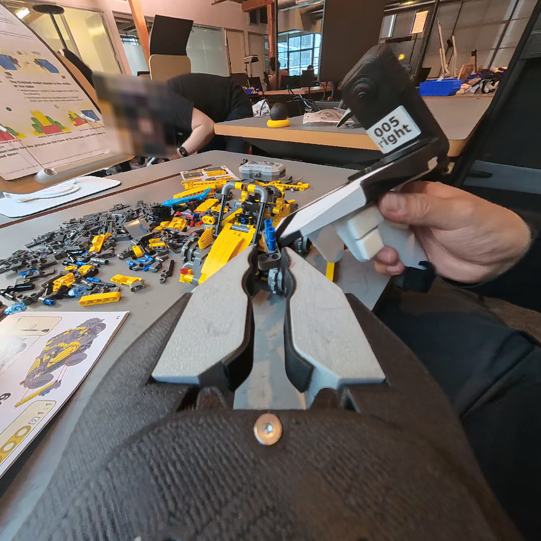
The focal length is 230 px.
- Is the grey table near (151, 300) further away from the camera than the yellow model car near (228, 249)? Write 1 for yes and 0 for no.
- 1
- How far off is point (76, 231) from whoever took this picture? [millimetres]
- 348 millimetres
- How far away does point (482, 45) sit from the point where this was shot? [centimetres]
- 451.3 centimetres
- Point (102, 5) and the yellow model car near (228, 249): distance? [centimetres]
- 810.1 centimetres
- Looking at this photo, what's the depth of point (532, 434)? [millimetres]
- 147 millimetres
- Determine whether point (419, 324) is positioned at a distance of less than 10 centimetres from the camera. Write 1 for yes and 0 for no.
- 0
